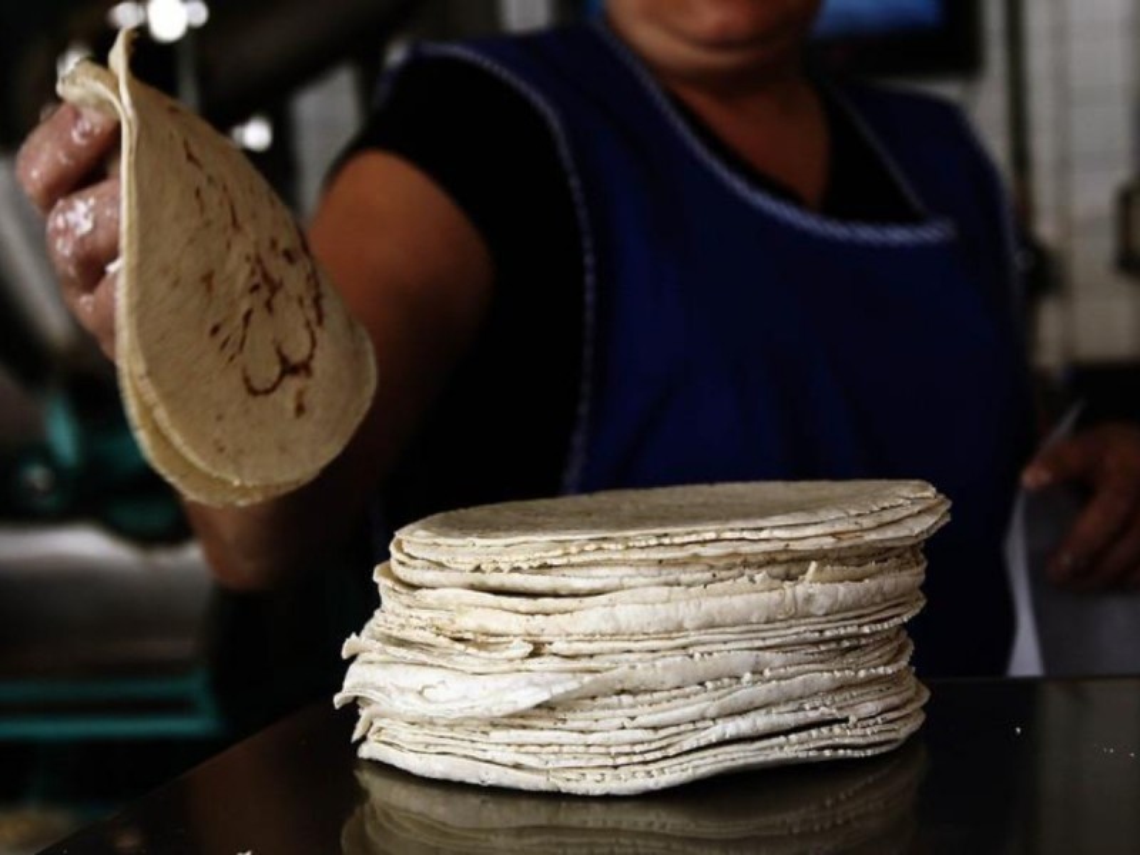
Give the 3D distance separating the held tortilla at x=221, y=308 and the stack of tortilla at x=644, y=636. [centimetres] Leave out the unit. 15.9
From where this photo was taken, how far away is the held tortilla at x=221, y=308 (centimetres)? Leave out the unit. 74.5
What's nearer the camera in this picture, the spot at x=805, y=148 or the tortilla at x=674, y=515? tortilla at x=674, y=515
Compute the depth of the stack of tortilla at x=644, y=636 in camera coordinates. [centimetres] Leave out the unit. 70.9
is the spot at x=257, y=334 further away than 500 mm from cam Yes
